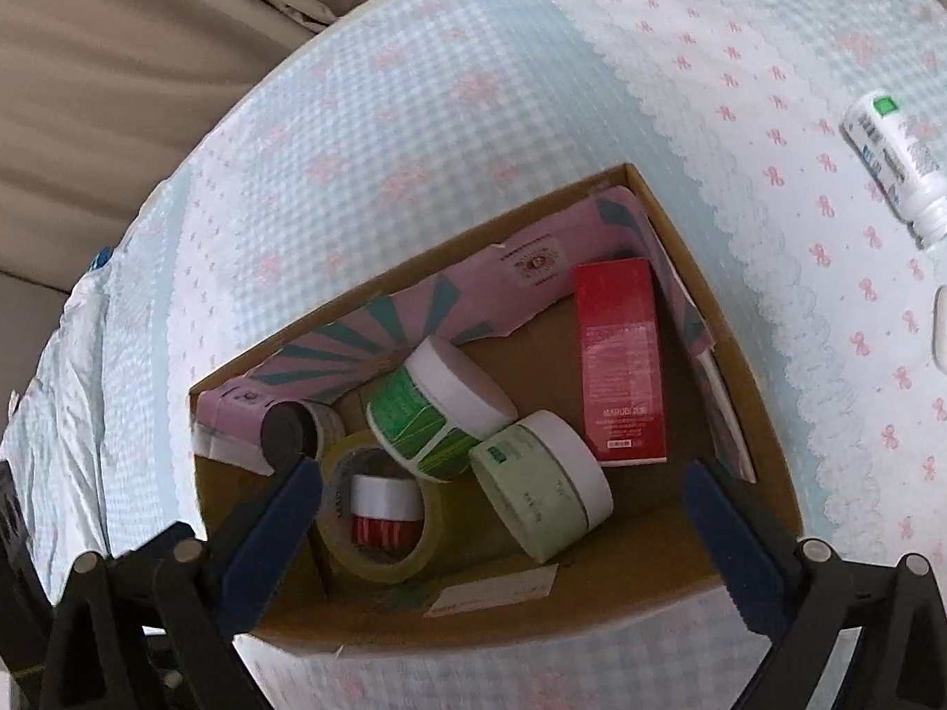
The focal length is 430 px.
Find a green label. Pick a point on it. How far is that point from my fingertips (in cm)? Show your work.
Where the fingertips would meet: at (501, 449), depth ≈ 12.9 cm
Green label: at (402, 415), depth ≈ 20.6 cm
Forward = object depth - fingertip depth = 20.6 - 12.9 = 7.7 cm
Right of the fingertips ≈ -4.9 cm
Down from the fingertips ≈ 0.5 cm
Straight-line distance = √(forward² + right² + down²) = √(7.7² + (-4.9)² + 0.5²) = 9.1 cm
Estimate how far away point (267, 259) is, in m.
0.379
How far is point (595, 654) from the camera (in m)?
0.187
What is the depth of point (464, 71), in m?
0.340
